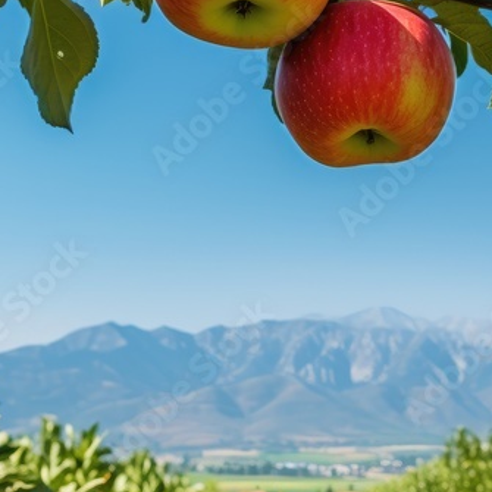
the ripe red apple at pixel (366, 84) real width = 8.0 centimeters
